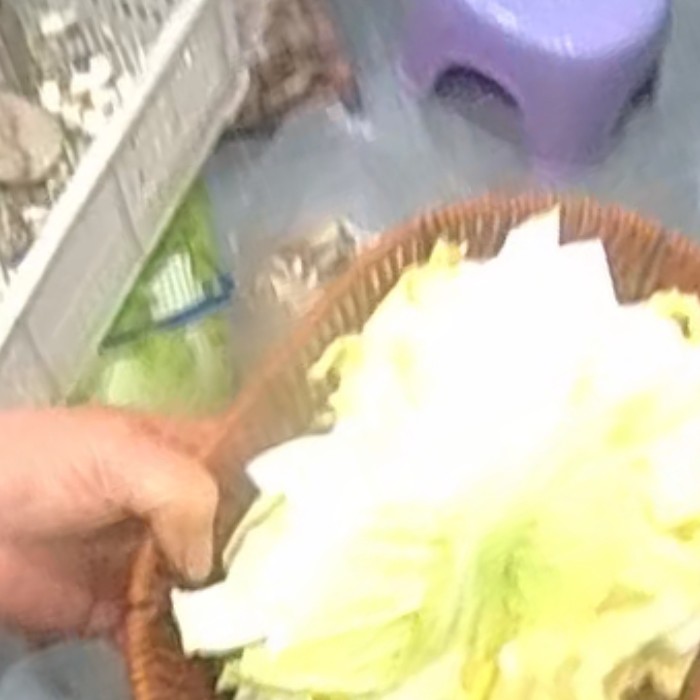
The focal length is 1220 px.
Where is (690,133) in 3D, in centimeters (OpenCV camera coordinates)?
(43.1, -27.4, 156.4)

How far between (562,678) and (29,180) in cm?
81.5

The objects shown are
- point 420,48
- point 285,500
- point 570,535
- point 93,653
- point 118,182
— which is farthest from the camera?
point 420,48

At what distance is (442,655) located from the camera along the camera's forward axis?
0.324m

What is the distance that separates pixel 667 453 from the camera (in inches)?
14.69

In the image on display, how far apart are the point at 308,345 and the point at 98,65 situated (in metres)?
0.786

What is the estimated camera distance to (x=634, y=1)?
55.72 inches

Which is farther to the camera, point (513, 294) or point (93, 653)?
point (93, 653)

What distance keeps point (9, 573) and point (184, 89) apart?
28.24 inches

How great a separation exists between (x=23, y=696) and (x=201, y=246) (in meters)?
0.514

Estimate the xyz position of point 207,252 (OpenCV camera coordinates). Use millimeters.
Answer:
(-133, -90, 1131)

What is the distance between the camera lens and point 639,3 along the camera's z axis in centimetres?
141.5

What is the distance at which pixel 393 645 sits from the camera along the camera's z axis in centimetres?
33.2

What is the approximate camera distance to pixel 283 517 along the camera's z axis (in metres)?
0.392

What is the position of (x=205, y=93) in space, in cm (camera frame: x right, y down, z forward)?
(-12.3, -21.8, 104.0)

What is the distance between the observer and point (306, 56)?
146.5cm

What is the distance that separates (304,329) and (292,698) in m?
0.124

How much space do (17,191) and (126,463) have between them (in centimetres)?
73.6

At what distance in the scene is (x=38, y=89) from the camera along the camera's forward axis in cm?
109.0

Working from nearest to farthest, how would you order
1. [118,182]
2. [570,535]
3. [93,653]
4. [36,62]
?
[570,535] → [118,182] → [36,62] → [93,653]

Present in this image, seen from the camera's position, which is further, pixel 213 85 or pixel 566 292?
pixel 213 85

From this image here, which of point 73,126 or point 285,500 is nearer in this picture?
point 285,500

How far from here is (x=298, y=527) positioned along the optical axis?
394mm
